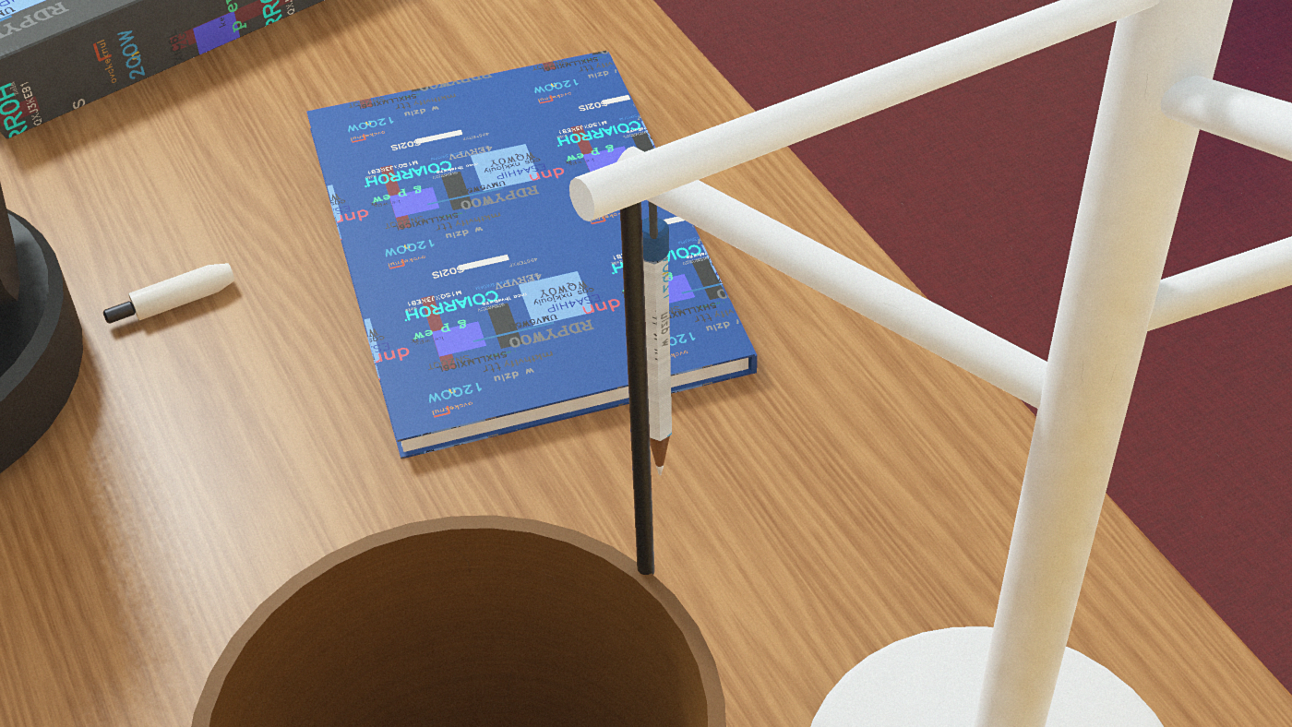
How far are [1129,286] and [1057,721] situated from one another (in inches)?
8.04

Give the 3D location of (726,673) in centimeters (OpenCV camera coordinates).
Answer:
(2.5, 9.5, 53.5)

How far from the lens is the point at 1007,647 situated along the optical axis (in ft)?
1.423

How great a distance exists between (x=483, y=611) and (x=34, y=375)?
317 millimetres

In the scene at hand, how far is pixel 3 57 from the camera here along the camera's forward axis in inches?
27.59

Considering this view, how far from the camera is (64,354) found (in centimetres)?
61.1

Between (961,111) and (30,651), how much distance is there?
1.816 m

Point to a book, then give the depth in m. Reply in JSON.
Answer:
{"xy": [505, 253], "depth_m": 0.654}

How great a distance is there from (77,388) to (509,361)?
0.511 ft

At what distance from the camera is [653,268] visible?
1.450 feet

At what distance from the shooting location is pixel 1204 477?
179.3 cm

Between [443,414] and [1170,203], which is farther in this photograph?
[443,414]

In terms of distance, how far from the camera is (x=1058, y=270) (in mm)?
2010

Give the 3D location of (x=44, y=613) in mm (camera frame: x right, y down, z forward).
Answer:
(-191, 80, 557)

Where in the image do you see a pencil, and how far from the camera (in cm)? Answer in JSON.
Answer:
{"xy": [658, 338], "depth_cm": 46.0}

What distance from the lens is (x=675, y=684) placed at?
0.310 metres

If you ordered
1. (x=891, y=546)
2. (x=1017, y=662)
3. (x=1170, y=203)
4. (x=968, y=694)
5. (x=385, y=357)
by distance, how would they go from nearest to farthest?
1. (x=1170, y=203)
2. (x=1017, y=662)
3. (x=968, y=694)
4. (x=891, y=546)
5. (x=385, y=357)

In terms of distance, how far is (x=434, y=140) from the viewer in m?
0.701

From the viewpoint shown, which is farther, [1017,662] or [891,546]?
[891,546]
